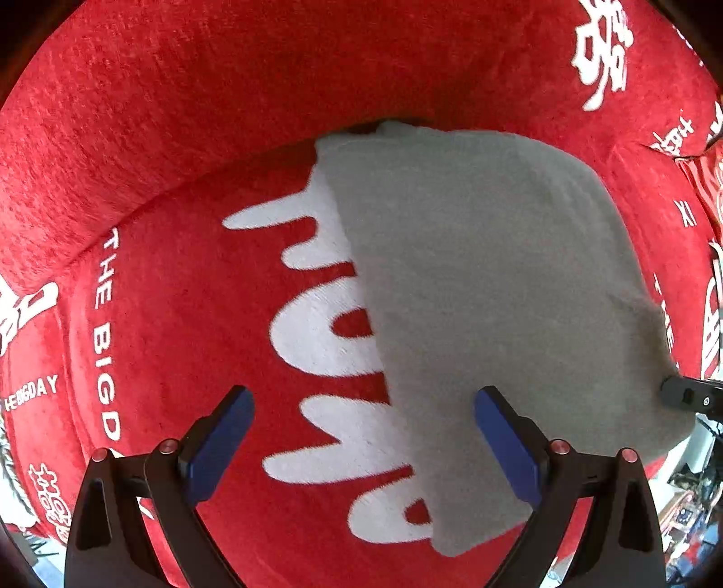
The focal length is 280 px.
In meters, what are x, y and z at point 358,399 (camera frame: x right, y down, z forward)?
(-0.003, 0.057, 0.169)

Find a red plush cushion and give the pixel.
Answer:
(181, 149)

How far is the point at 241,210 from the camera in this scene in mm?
205

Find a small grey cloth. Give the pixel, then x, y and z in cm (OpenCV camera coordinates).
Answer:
(475, 281), at (6.3, -1.5, 14.7)

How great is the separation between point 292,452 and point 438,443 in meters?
0.097

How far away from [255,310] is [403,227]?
0.113 meters

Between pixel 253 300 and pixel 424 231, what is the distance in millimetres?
124

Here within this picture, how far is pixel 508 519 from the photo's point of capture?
4.42 inches

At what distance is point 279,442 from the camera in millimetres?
165

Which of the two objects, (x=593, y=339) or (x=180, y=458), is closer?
(x=180, y=458)

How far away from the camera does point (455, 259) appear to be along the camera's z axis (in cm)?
15.1

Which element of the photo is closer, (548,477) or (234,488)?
(548,477)

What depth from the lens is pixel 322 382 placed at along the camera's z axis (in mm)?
173

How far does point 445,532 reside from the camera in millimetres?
118

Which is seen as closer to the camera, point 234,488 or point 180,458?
point 180,458

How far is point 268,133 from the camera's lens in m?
0.165

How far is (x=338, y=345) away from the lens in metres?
0.176

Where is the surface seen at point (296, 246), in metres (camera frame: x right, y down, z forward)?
(-0.048, -0.045, 0.195)

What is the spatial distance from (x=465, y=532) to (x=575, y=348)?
0.416 feet
